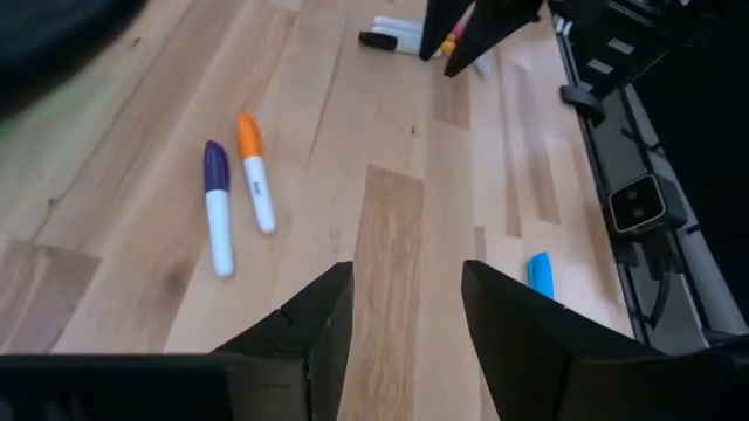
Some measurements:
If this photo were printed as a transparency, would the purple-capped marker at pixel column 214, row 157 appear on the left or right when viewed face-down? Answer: right
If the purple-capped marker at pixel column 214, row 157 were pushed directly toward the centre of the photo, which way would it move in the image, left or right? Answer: right
